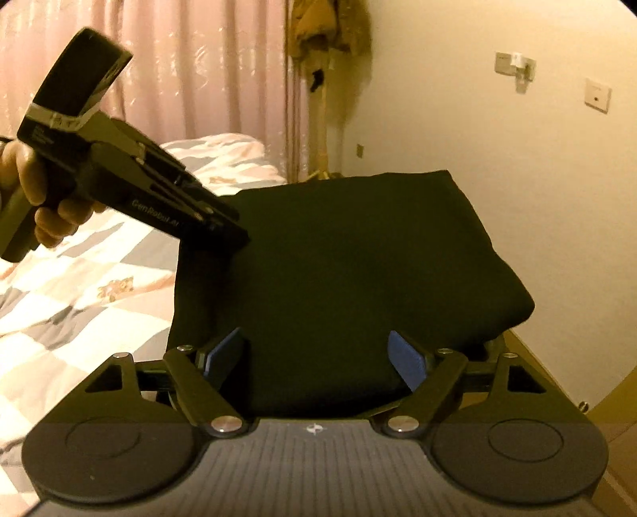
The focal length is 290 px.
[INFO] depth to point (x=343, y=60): 159.3 cm
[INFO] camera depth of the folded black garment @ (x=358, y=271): 17.6 cm
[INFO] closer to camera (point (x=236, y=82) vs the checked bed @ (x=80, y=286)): the checked bed @ (x=80, y=286)
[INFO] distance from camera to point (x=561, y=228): 77.2 cm
